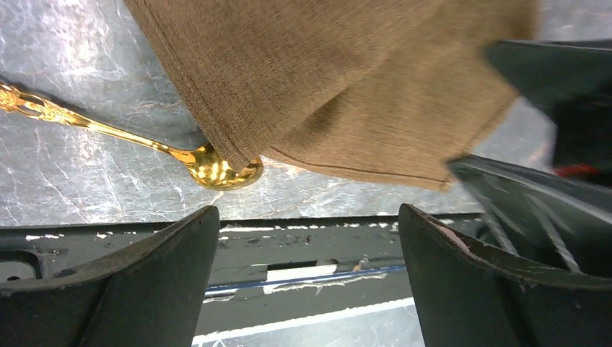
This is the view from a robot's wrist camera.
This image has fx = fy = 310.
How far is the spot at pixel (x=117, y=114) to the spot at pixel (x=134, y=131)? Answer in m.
~0.013 metres
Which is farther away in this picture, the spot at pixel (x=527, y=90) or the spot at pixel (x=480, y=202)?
That would be the spot at pixel (x=527, y=90).
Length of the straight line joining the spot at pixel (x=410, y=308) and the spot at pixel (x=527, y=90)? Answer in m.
I get 0.298 metres.
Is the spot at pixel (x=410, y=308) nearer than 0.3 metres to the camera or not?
Nope
